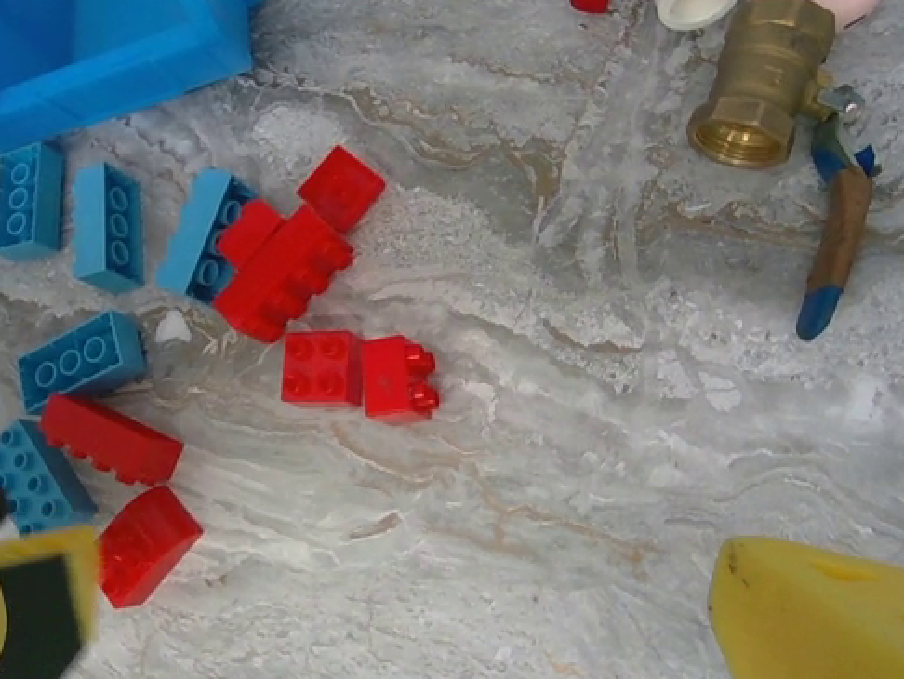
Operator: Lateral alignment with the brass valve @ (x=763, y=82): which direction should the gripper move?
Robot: right
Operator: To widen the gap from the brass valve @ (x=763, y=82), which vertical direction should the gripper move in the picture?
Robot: down
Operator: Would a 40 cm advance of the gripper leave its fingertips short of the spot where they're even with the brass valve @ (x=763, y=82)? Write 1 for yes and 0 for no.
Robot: 0
